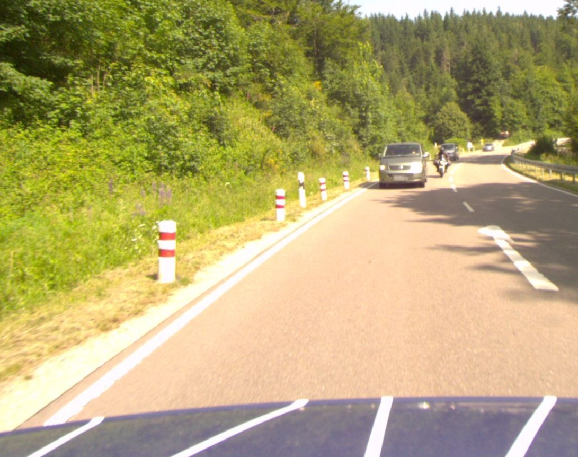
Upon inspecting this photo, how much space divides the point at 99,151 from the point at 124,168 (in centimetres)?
191

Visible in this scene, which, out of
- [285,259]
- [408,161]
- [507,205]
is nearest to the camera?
[285,259]

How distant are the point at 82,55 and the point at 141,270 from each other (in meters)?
13.1

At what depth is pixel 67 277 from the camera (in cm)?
760

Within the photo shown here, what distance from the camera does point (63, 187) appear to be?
12050 mm

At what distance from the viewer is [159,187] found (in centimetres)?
1202

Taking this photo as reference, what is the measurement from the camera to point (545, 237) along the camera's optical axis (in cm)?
842

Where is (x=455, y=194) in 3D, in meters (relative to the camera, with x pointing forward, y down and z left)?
(16.74, -1.16, -6.08)

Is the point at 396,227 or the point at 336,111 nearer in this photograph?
the point at 396,227

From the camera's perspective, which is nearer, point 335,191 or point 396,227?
point 396,227

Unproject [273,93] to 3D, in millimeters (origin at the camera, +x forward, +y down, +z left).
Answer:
(31765, -8877, 867)

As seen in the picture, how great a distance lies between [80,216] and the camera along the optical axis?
29.7 ft

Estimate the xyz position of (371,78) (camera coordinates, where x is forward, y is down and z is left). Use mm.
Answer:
(38070, -12298, -6852)

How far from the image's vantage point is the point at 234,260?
26.6 feet

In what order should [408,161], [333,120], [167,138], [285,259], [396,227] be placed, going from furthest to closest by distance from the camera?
[333,120]
[408,161]
[167,138]
[396,227]
[285,259]

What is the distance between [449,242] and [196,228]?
5.46m

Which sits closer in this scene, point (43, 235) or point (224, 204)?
point (43, 235)

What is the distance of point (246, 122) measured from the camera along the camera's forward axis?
24.7 m

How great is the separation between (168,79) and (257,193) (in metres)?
9.14

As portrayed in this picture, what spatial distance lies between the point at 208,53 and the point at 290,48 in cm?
902

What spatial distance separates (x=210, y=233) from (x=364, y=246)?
4496 mm

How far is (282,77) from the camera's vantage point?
2934 cm

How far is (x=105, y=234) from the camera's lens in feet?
29.5
